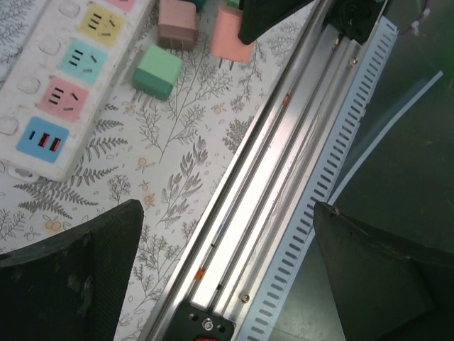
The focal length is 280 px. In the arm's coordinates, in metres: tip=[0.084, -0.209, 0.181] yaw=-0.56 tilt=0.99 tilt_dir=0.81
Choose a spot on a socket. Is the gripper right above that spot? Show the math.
Socket: at (84, 60)
Where the gripper would land: (183, 201)
Offset right in the image ≈ -0.103 m
Offset up in the image ≈ 0.136 m
Image right, in the arm's axes = (cos(yaw), sin(yaw)) = (cos(-0.56), sin(-0.56)) = (0.847, -0.531)
Image up, in the arm's axes = (-sin(yaw), cos(yaw)) = (0.531, 0.847)
Move = offset right · image right + offset up · image up = -0.103 · (0.847, -0.531) + 0.136 · (0.531, 0.847) = (-0.015, 0.170) m
Goal = tip + move = (0.084, -0.209) + (-0.015, 0.170) = (0.069, -0.039) m
Distance to move = √((-0.015)² + 0.170²) = 0.171 m
Lined up (within 0.02 m)? 0.171 ≥ 0.02, so no
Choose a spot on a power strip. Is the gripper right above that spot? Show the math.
Power strip: at (60, 82)
Where the gripper would land: (183, 201)
Offset right in the image ≈ -0.122 m
Offset up in the image ≈ 0.112 m
Image right, in the arm's axes = (cos(yaw), sin(yaw)) = (cos(-0.56), sin(-0.56)) = (0.847, -0.531)
Image up, in the arm's axes = (-sin(yaw), cos(yaw)) = (0.531, 0.847)
Move = offset right · image right + offset up · image up = -0.122 · (0.847, -0.531) + 0.112 · (0.531, 0.847) = (-0.044, 0.160) m
Goal = tip + move = (0.084, -0.209) + (-0.044, 0.160) = (0.040, -0.049) m
Distance to move = √((-0.044)² + 0.160²) = 0.166 m
Lined up (within 0.02 m)? 0.166 ≥ 0.02, so no
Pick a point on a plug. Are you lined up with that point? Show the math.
Plug: at (177, 21)
Where the gripper would land: (183, 201)
Offset right in the image ≈ -0.013 m
Offset up in the image ≈ 0.192 m
Image right, in the arm's axes = (cos(yaw), sin(yaw)) = (cos(-0.56), sin(-0.56)) = (0.847, -0.531)
Image up, in the arm's axes = (-sin(yaw), cos(yaw)) = (0.531, 0.847)
Move = offset right · image right + offset up · image up = -0.013 · (0.847, -0.531) + 0.192 · (0.531, 0.847) = (0.091, 0.170) m
Goal = tip + move = (0.084, -0.209) + (0.091, 0.170) = (0.175, -0.039) m
Distance to move = √(0.091² + 0.170²) = 0.193 m
Lined up (within 0.02 m)? 0.193 ≥ 0.02, so no
